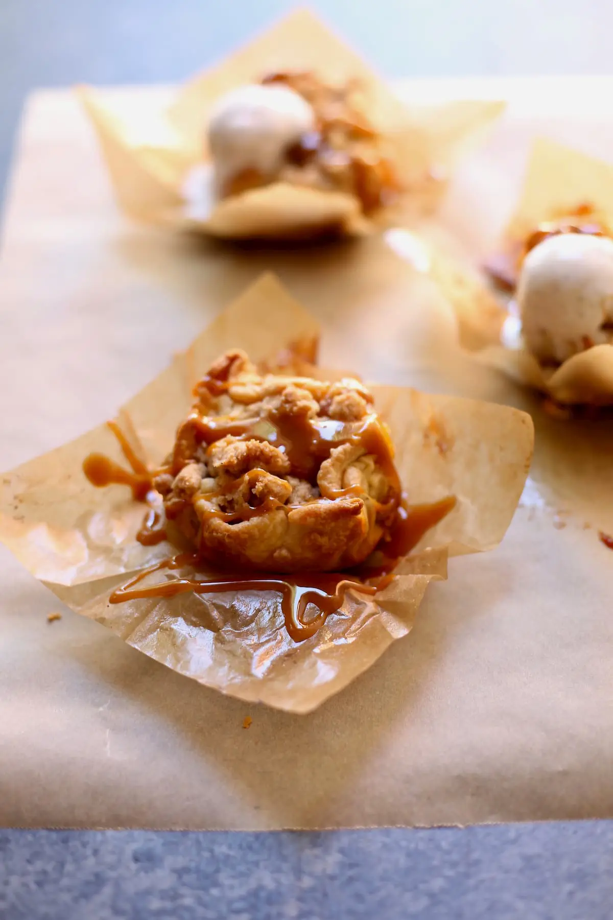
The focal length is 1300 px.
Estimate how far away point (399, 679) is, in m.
0.377
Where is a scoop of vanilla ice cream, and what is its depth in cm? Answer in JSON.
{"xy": [256, 129], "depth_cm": 49.6}
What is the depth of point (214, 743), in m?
0.367
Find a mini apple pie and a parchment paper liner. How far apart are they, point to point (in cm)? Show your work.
Mini apple pie: at (280, 472), depth ~ 38.4 cm
Parchment paper liner: at (274, 208), depth ~ 49.8 cm
Difference in the image plane ~ 10.0 cm
Depth difference = 49.8 - 38.4 = 11.4 cm
Straight-line distance = sqrt(difference in the image plane**2 + depth difference**2) = sqrt(10.0**2 + 11.4**2) = 15.2 cm
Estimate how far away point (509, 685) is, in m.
0.374
